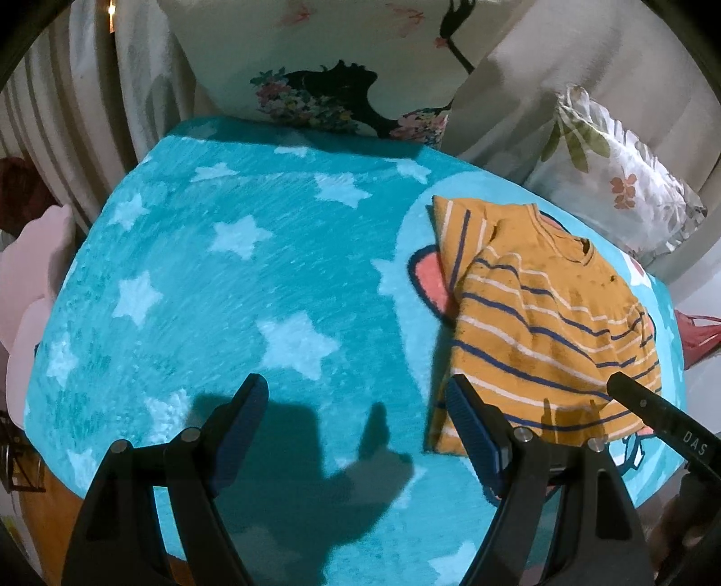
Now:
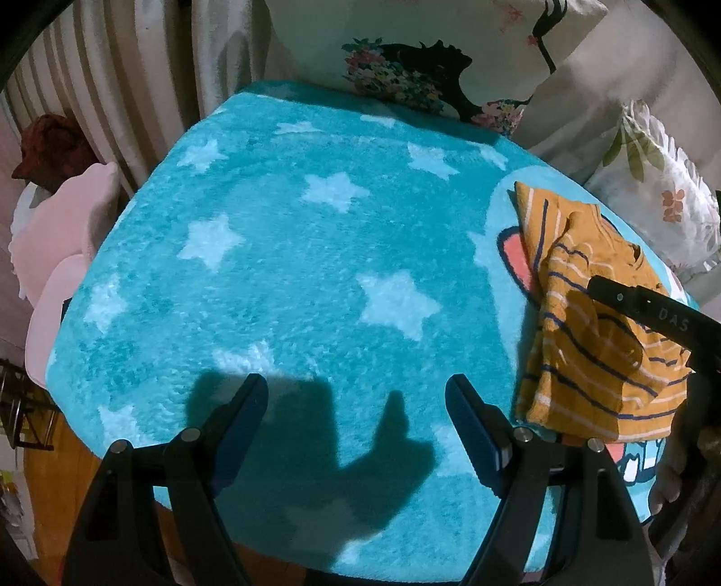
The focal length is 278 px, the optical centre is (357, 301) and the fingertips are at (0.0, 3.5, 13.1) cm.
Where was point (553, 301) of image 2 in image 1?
[462, 326]
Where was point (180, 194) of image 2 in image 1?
[111, 253]
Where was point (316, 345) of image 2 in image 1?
[223, 390]
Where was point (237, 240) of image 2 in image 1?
[156, 297]
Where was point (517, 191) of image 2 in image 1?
[434, 206]
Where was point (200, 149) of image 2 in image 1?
[127, 205]
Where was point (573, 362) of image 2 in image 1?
[492, 385]
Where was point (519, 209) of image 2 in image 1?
[436, 225]
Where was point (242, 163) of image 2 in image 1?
[161, 217]
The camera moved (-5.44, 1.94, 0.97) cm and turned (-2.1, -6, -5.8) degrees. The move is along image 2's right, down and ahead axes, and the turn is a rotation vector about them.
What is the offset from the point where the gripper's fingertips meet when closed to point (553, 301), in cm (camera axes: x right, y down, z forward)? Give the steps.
Match in image 1: (462, 326)
Lens distortion: too large to triangulate
Estimated depth ≈ 16.9 cm
Right of the camera ≈ 14.6 cm
Down from the camera ≈ 0.0 cm
From the fingertips = (right, down, depth) - fingertips = (14.6, 0.0, 16.9) - (0.0, 3.5, 13.1) = (14.6, -3.5, 3.8) cm
If I closed now, would that point be between the fingertips? no
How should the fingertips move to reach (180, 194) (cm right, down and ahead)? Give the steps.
Match in image 1: (111, 253)
Lens distortion: large, but it has little effect on this depth
Without the rotation = (111, 253) rotated by (2.1, 6, 5.8) degrees = (163, 225)
Disparity in y = 225 - 194 = 31 px
Pixels from centre = 225 - 301 = -76 px
Depth = (focal length · move down - pixels from centre · move ahead) / disparity = (278 · 1.94 - (-76) · 0.97) / 31 = (539.32 - (-73.72)) / 31 = 613.04 / 31 = 19.8 cm
Right of the camera ≈ -15.8 cm
Down from the camera ≈ -9.6 cm
From the fingertips = (right, down, depth) - fingertips = (-15.8, -9.6, 19.8) - (0.0, 3.5, 13.1) = (-15.8, -13.1, 6.7) cm
If I closed now, would that point be between the fingertips? no
